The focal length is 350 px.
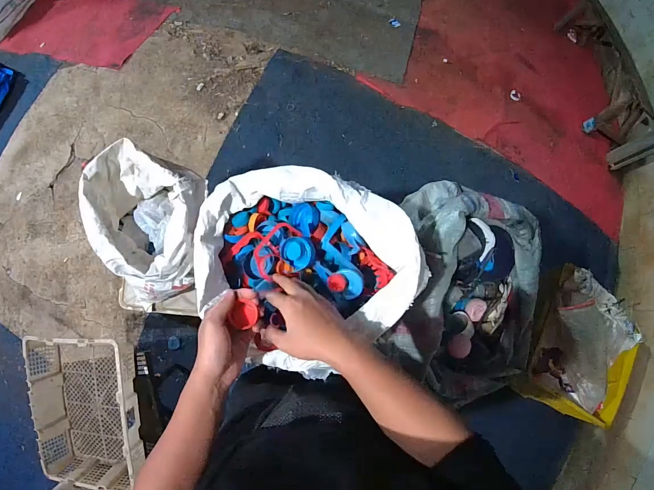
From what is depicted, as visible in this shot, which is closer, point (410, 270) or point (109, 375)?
point (410, 270)

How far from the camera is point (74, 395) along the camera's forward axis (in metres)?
0.841

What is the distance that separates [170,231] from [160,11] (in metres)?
1.703

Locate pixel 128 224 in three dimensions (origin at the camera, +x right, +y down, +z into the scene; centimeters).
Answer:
(-51.0, -6.0, 80.2)

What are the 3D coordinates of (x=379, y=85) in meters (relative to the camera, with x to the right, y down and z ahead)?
(0.288, -0.831, 1.677)

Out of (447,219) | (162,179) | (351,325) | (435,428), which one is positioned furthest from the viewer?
(447,219)

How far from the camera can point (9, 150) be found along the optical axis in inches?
48.48

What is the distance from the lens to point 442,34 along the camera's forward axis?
1.900 metres

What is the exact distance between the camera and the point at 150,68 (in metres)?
1.451

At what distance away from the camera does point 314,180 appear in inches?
23.01

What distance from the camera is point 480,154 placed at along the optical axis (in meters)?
1.666

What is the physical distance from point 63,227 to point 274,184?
1357 millimetres

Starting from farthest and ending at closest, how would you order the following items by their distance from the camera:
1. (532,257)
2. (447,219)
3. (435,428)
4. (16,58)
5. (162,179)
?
(16,58), (532,257), (447,219), (162,179), (435,428)

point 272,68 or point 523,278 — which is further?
point 272,68

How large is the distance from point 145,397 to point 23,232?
1140 millimetres

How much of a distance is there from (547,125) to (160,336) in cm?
256.0

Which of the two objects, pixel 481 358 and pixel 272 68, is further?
pixel 272 68

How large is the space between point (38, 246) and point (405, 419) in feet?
5.654

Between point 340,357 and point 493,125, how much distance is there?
1809 mm

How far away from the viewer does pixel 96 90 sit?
1.384 m

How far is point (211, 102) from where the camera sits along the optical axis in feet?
4.873

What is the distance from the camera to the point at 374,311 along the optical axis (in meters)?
0.531

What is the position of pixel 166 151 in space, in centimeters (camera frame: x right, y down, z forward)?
(-70.7, -43.6, 141.8)
